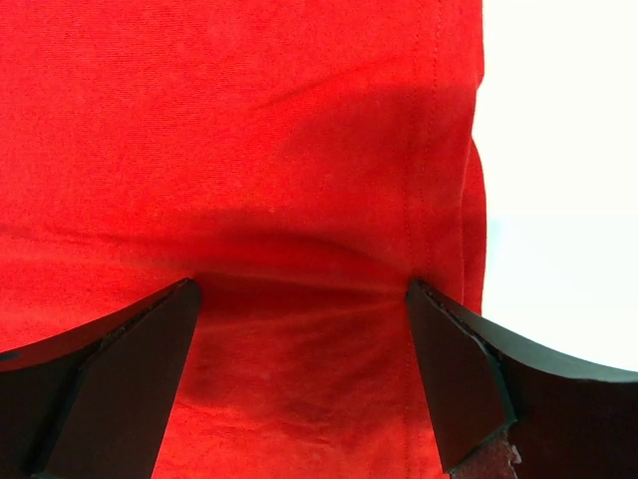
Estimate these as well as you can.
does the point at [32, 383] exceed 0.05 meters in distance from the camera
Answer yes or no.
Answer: yes
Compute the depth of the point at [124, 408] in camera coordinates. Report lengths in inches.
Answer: Depth: 3.7 inches.
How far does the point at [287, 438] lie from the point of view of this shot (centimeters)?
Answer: That's 16.7 centimeters.
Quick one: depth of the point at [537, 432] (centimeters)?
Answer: That's 6.4 centimeters.
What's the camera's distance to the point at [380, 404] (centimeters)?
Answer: It's about 16.1 centimeters away.
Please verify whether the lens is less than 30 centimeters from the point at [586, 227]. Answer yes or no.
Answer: yes
